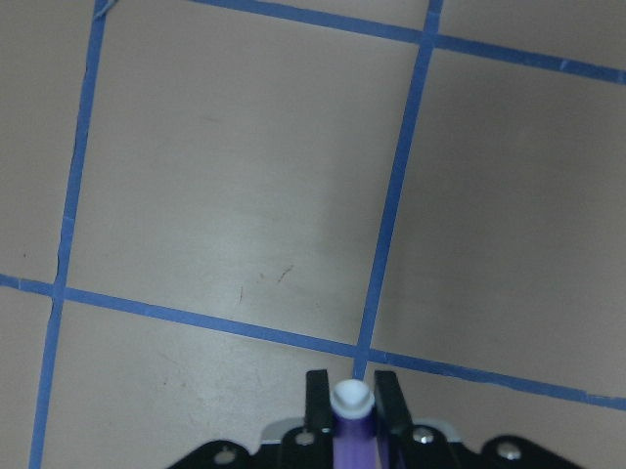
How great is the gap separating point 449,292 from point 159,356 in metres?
0.232

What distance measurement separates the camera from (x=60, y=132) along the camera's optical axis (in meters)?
0.344

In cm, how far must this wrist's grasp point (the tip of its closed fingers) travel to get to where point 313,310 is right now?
19.2

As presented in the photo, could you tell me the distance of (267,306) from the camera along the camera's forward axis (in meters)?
0.353

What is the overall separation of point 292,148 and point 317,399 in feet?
0.778

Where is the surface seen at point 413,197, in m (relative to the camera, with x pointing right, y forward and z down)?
(0.073, 0.341, -0.029)

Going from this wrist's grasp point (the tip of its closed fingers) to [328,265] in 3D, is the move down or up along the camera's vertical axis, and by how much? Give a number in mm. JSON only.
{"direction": "up", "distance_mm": 35}

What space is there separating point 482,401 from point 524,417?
0.118ft

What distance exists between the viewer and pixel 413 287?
1.142 feet

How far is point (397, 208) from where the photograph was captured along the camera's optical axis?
34.2 centimetres

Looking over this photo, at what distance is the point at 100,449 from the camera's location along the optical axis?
0.369 meters

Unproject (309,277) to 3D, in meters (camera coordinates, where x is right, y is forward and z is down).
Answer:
(-0.005, 0.350, 0.032)

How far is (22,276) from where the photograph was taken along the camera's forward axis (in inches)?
14.02

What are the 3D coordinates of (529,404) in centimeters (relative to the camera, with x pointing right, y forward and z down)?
(16.8, 35.5, 13.2)

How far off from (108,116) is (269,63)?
0.420ft

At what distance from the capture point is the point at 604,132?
13.08 inches

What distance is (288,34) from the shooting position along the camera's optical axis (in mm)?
332

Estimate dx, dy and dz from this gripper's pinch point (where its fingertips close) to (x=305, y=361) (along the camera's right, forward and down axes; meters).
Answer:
(-0.020, 0.196, 0.041)

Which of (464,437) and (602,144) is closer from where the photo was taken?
(602,144)

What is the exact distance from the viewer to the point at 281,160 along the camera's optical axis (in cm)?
34.2

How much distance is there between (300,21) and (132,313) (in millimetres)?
257

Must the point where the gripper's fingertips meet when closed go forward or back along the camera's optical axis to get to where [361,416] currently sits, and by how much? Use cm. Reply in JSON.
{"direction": "back", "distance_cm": 3.3}

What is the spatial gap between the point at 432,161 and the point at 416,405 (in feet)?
0.623
